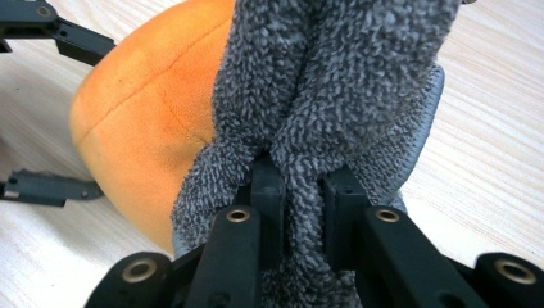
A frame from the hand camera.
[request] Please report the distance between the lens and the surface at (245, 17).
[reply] 0.073m.
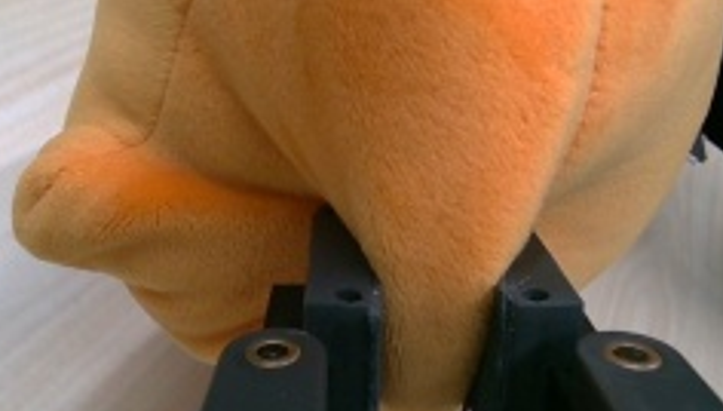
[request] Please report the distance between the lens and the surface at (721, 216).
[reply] 0.382m.
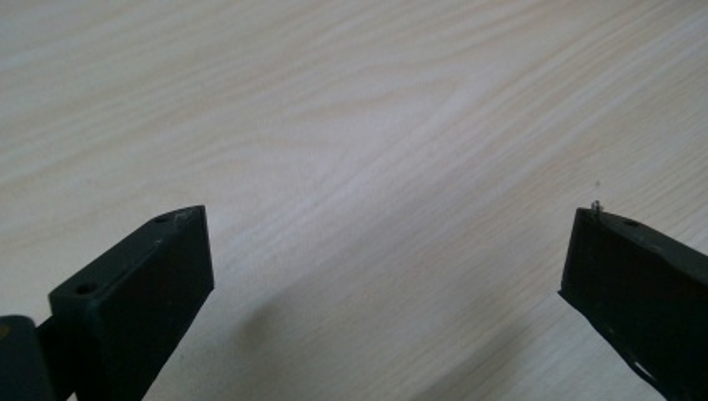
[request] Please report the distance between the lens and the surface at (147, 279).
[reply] 0.069m.
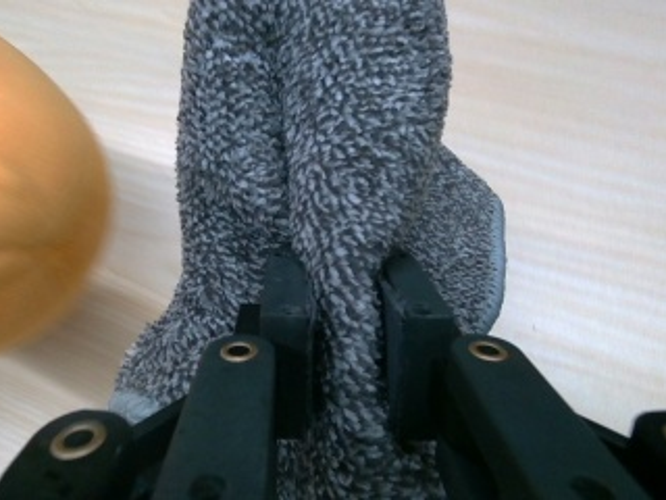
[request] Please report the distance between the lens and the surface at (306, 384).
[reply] 0.075m.
